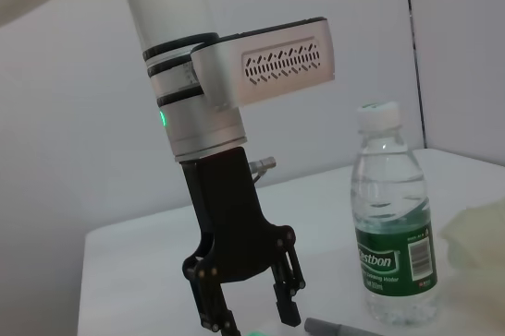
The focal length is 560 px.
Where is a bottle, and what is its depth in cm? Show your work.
Pixel: (388, 188)
Endpoints: (379, 104), (403, 324)
Size in the image = √((403 - 379)² + (324 - 104)²) = 221 px
True size ≈ 18.0 cm
Distance = focal length · true size / size in the image = 560 · 18.0 / 221 = 45.6 cm
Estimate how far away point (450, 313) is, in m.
0.46
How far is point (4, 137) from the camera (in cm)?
83.4
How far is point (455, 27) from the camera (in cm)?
84.7
